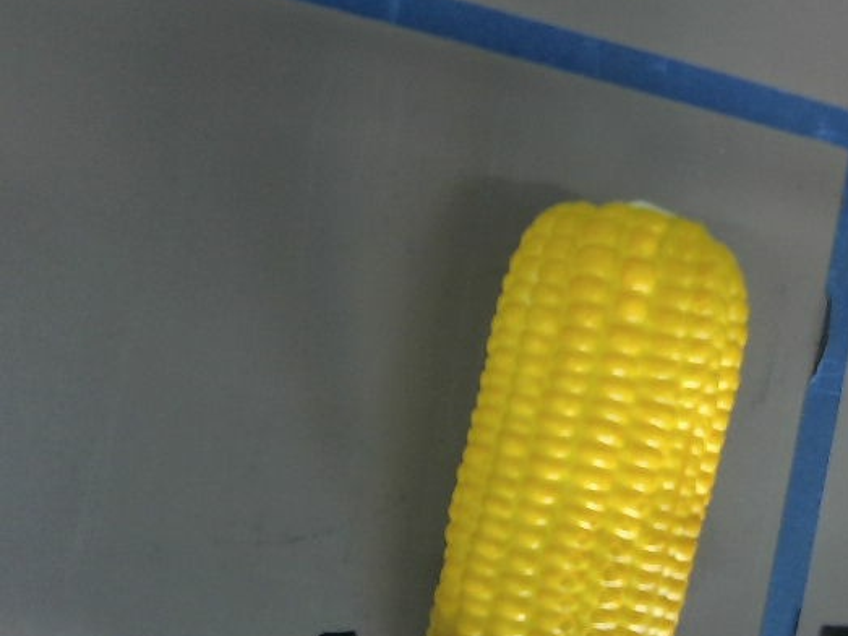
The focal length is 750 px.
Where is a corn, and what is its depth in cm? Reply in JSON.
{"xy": [610, 382], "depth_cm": 13.4}
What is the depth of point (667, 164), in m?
0.18
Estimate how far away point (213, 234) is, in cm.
16.4
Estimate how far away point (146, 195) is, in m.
0.16
